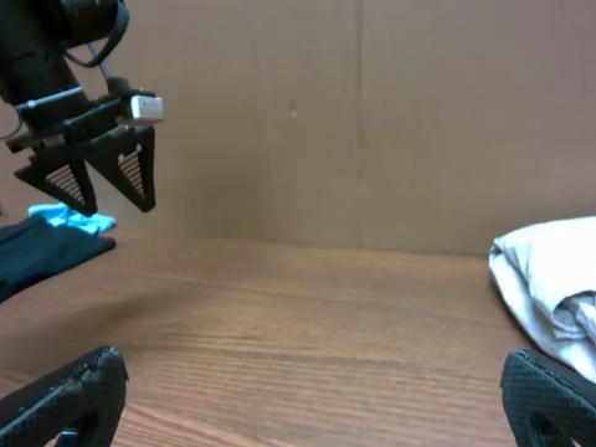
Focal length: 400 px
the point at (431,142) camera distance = 548 millimetres.
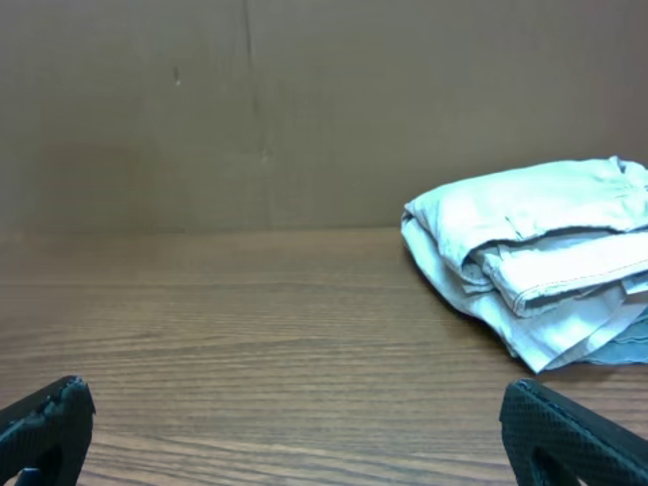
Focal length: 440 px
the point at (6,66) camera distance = 558 millimetres.
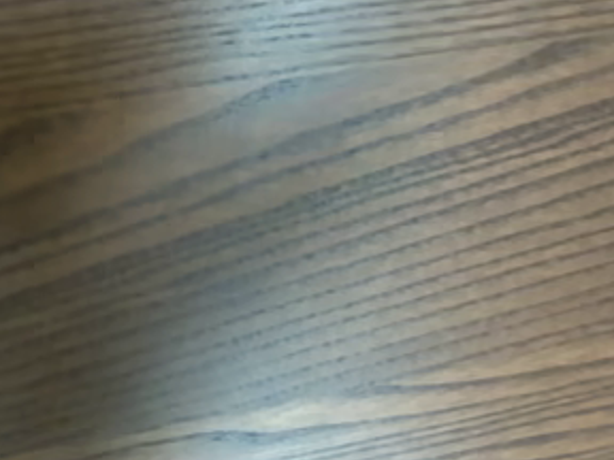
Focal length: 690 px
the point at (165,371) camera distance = 253 millimetres.
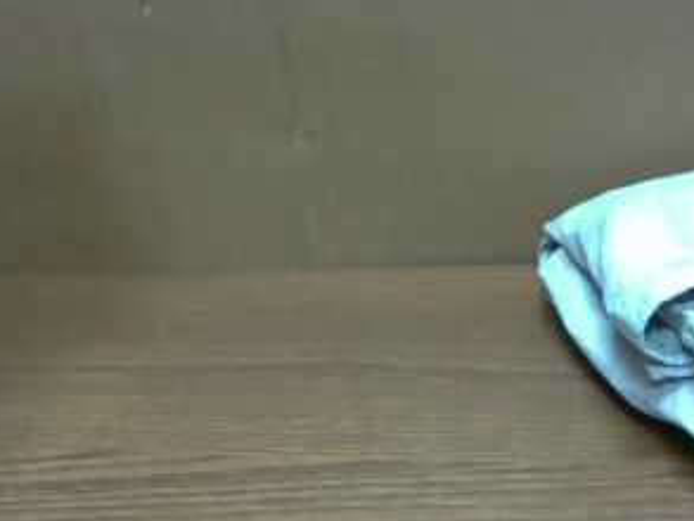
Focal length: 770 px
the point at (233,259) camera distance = 661 millimetres.
